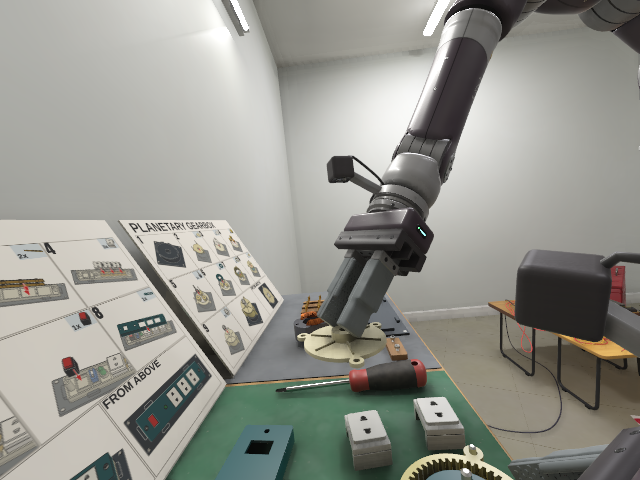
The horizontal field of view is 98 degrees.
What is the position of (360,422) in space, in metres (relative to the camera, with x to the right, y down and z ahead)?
(0.041, 0.184, 0.282)

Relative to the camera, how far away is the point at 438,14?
209.2 centimetres

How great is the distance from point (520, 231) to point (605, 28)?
2.757 metres

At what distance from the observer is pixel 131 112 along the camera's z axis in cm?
56.6

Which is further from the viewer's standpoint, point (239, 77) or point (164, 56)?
point (239, 77)

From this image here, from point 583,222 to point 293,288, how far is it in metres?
2.814

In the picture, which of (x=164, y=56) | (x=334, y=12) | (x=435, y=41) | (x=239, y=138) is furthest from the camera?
(x=435, y=41)

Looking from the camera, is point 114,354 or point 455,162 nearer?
point 114,354

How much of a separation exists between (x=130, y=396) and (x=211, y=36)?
1.221 metres

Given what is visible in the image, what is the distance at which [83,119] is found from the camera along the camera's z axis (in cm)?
45.1

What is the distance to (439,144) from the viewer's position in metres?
0.329

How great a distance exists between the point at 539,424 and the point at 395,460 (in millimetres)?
1626

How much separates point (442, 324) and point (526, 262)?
2.883 metres

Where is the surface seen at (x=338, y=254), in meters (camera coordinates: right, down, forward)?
(0.185, 0.145, 2.791)

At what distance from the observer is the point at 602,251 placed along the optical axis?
8.779ft

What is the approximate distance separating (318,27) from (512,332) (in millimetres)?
2935

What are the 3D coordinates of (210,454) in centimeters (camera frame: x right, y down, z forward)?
(-11.5, 22.5, 29.3)

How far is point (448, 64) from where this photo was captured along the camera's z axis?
0.334 m

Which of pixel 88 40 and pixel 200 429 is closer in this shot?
pixel 200 429

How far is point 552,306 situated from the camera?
0.094 meters

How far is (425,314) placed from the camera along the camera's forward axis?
277.9cm

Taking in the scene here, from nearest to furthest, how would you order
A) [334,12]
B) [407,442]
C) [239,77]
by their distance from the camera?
[407,442] < [239,77] < [334,12]

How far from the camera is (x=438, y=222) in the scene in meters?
2.726
